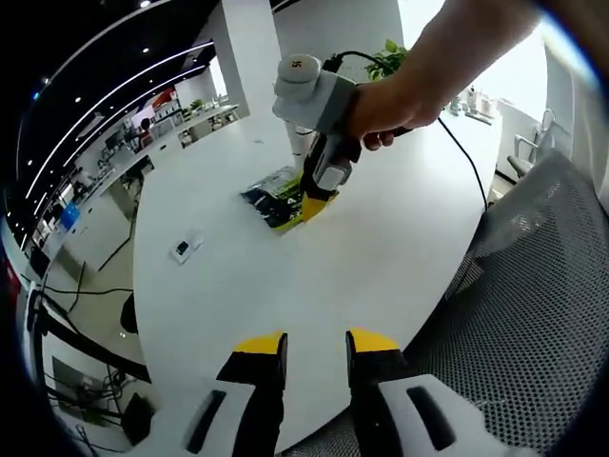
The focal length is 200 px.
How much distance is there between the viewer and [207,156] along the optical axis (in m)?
0.577

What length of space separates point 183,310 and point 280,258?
148 millimetres

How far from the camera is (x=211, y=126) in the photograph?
3.668m

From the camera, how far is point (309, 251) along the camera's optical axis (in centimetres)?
24.1

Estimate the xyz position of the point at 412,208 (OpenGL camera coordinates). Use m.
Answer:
(0.143, 0.046, -0.263)

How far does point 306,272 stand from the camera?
0.727 ft

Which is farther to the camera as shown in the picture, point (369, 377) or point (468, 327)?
point (468, 327)

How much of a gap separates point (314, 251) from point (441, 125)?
2.208 feet

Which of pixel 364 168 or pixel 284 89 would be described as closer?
pixel 284 89

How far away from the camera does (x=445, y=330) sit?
15.0 cm

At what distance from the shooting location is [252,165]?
0.438 metres

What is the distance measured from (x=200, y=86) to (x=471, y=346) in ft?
20.930

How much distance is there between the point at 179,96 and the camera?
3.415 metres

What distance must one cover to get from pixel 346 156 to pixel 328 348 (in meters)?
0.191

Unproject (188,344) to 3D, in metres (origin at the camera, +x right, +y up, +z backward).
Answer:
(-0.144, -0.120, -0.176)

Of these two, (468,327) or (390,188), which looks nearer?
(468,327)

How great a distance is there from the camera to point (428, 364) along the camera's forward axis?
133mm
